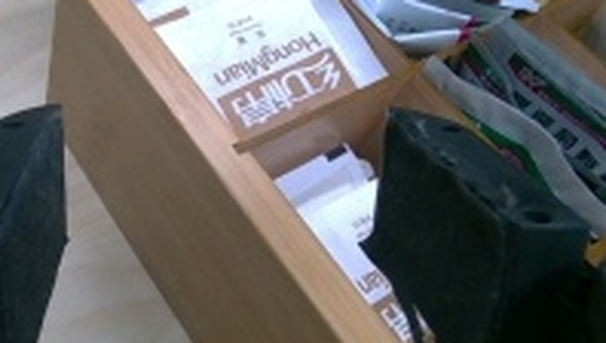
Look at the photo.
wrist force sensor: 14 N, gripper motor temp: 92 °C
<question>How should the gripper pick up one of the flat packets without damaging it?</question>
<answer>Pinch it gently by an edge and lift slowly so it doesn't crumple or tear.</answer>
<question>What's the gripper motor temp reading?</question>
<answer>The gripper motor is reading 92 °C.</answer>
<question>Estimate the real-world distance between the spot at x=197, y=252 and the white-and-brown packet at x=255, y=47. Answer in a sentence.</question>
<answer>A straight line from the spot at x=197, y=252 to the white-and-brown packet at x=255, y=47 would be 6.6 centimeters long.</answer>
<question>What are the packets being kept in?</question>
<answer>They're in a wooden-looking box split into compartments.</answer>
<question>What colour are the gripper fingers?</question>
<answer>Black or very dark grey</answer>
